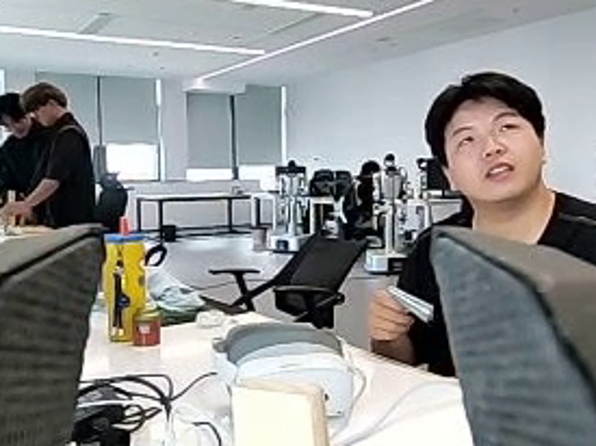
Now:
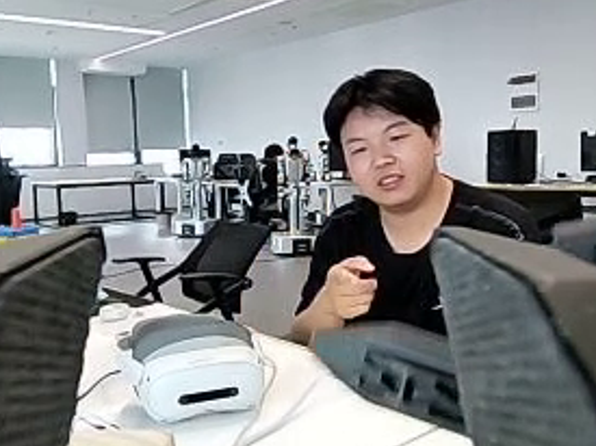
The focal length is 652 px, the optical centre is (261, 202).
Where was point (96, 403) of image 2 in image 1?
[193, 402]
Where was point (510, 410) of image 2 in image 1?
on the gripper
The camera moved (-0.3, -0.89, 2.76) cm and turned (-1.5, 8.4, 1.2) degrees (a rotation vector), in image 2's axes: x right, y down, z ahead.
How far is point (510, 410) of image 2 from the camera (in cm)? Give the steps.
In image 1: it moves with the camera, so can't triangulate
Depth by eye ≈ 7.5 cm
